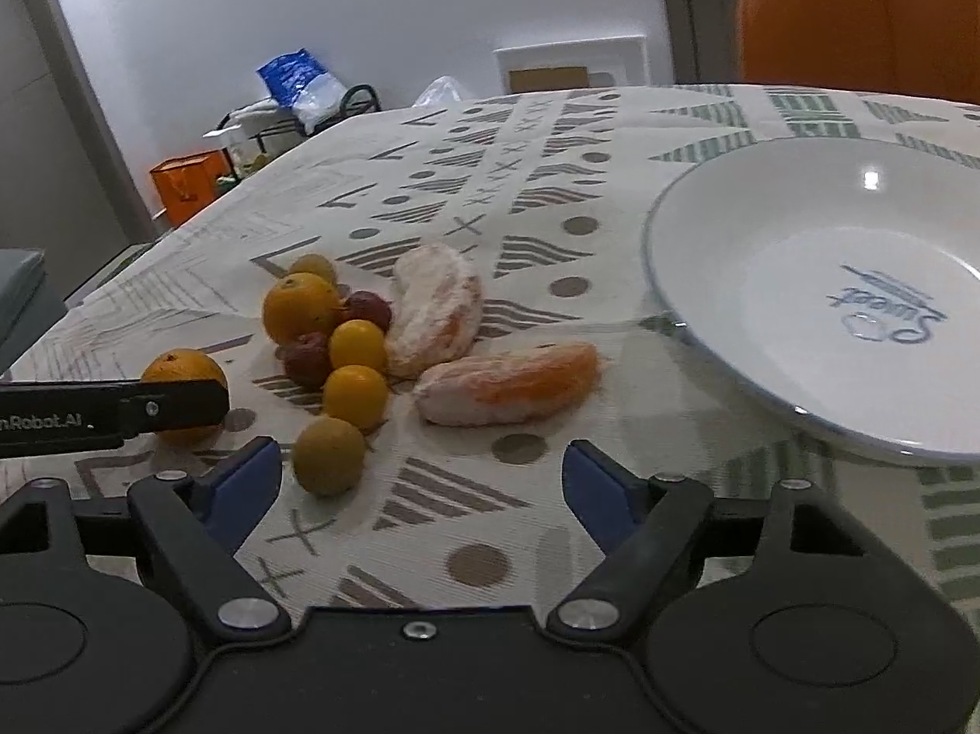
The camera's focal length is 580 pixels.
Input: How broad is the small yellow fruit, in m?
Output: Roughly 0.026 meters
